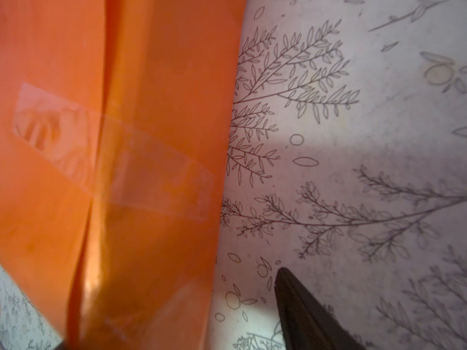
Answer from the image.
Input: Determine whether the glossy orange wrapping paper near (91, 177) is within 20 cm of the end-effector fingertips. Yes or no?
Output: Yes
